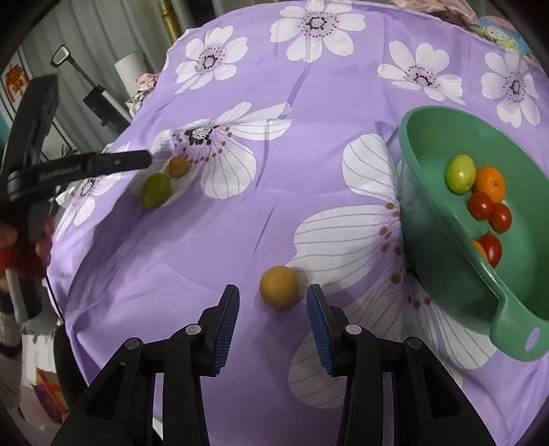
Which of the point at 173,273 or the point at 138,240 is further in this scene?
the point at 138,240

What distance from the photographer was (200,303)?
0.495 ft

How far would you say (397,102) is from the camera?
24.9cm

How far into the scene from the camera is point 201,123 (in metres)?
0.315

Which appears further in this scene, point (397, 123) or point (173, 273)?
point (397, 123)

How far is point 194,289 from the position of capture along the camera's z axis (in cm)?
15.9

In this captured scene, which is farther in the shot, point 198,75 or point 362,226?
point 198,75

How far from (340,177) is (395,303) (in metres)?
0.122

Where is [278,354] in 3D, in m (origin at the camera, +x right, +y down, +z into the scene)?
(0.003, 0.075, 0.119)

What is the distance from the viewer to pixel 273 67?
0.409 meters

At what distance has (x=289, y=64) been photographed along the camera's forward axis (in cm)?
39.9

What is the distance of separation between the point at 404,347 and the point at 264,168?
205mm

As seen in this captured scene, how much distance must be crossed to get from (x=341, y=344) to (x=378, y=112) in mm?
290

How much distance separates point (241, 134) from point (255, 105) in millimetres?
130

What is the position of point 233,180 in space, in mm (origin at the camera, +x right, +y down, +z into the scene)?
(-43, -59, 221)

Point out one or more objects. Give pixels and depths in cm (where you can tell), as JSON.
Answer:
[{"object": "green fruit", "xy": [461, 172]}, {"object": "green bowl", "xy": [442, 254], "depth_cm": 7.9}, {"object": "yellow-brown round fruit", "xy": [280, 286], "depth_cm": 12.8}]

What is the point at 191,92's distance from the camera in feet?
1.430

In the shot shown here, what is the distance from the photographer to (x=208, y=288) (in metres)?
0.157
